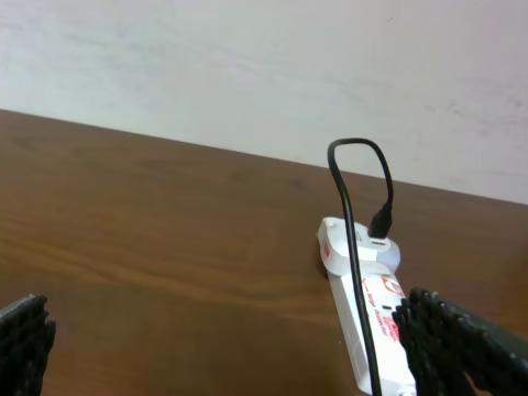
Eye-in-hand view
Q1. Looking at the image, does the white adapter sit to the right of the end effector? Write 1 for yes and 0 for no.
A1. 1

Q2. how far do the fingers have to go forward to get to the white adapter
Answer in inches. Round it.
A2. 8 inches ahead.

